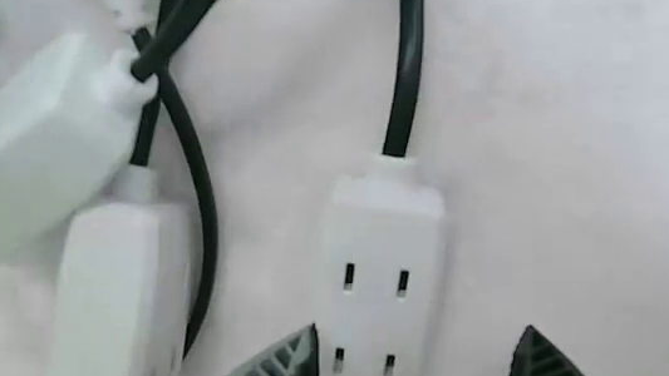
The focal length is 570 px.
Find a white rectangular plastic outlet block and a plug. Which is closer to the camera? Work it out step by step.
White rectangular plastic outlet block: at (52, 137), depth ≈ 10.9 cm
Plug: at (380, 256), depth ≈ 13.2 cm
Comparison: 10.9 < 13.2
Answer: white rectangular plastic outlet block
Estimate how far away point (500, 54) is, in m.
0.130
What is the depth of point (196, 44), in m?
0.132
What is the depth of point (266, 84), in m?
0.134
